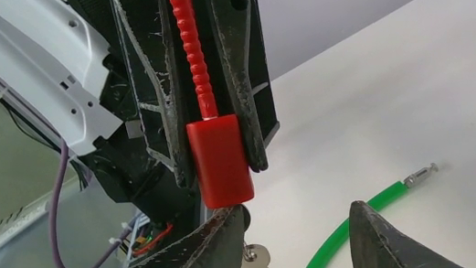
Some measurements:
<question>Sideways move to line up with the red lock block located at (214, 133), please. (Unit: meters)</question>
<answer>left 0.027</answer>
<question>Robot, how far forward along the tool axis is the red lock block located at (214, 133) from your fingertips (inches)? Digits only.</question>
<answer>0.4</answer>
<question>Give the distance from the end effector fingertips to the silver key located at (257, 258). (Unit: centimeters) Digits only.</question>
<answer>2.9</answer>
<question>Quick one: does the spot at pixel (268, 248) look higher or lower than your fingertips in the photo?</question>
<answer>lower</answer>
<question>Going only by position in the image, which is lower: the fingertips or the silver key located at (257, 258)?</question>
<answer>the silver key located at (257, 258)</answer>
